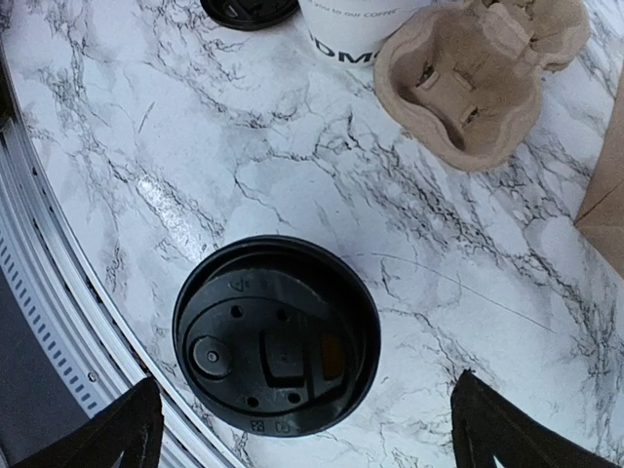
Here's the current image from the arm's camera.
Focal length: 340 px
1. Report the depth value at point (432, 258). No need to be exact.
236 mm
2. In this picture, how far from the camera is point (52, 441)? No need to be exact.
275 mm
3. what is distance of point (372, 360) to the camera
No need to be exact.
123 mm
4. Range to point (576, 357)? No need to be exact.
227 mm
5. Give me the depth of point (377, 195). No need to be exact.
238 mm
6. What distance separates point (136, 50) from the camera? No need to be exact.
251 mm
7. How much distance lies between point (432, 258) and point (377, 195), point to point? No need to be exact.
62 mm
